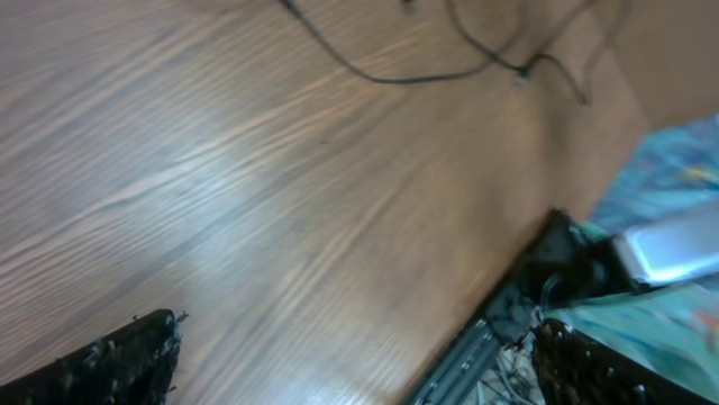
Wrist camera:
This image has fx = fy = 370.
How far are point column 45, row 122 and point column 260, row 252 from each other?
[A] 379 millimeters
[B] 133 millimeters
[C] 225 millimeters
Answer: C
Is point column 45, row 122 located more distant from the camera compared to point column 233, row 73?
[A] No
[B] Yes
Answer: A
Distance of point column 302, row 357 relative to point column 330, row 173?
[A] 365 millimeters
[B] 639 millimeters
[C] 208 millimeters
Answer: C
Work out how far point column 646, row 252 is from the camera's viewpoint.
[A] 861 millimeters
[B] 363 millimeters
[C] 559 millimeters
Answer: B
How far back from the lens is point column 330, row 173?
[A] 440 millimeters
[B] 271 millimeters
Answer: A
